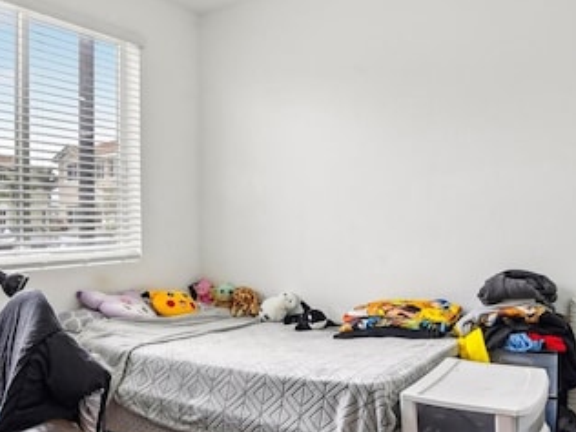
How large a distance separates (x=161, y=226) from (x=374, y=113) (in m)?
1.56

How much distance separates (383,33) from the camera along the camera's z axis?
11.2ft

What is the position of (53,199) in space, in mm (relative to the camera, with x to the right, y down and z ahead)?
(-1348, -93, 3089)

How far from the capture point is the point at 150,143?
369 centimetres

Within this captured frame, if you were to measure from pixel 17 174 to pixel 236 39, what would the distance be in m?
1.82

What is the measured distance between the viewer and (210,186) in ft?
13.2

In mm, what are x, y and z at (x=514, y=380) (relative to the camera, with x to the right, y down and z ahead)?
(816, 603, 2168)

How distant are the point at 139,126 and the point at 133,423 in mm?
1887

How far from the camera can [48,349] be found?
1.79m

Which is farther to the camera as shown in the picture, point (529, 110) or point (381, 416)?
point (529, 110)

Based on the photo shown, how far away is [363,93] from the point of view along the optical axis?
348 centimetres

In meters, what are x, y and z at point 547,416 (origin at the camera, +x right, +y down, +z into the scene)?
(1.11, 0.87, 2.58)

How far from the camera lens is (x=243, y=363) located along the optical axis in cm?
243

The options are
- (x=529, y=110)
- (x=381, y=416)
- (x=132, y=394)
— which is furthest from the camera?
(x=529, y=110)

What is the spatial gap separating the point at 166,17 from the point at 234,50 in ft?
1.68

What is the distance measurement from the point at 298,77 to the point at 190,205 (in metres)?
1.16

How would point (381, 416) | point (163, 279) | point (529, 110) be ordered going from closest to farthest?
1. point (381, 416)
2. point (529, 110)
3. point (163, 279)

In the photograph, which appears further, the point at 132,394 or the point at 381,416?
the point at 132,394

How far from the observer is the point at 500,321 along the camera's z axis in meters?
2.75

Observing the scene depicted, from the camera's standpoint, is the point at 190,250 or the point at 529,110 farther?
the point at 190,250

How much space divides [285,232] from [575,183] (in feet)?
5.37

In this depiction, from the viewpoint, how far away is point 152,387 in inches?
99.4

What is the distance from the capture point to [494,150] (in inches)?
122
